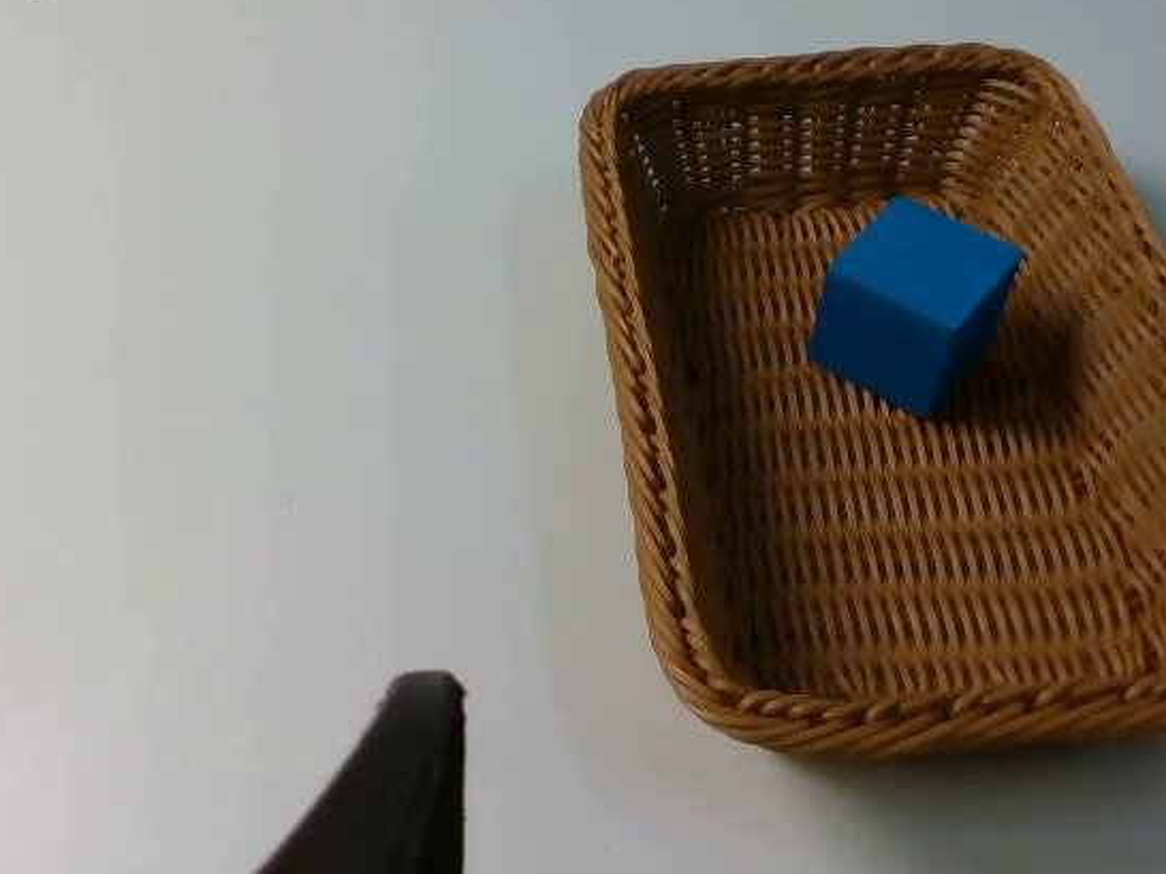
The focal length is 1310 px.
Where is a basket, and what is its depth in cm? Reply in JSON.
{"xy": [637, 428], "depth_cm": 42.8}
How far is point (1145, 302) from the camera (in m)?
0.460
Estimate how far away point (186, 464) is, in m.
0.507
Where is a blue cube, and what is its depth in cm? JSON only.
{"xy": [915, 302], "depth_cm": 45.9}
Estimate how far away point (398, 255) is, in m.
0.579
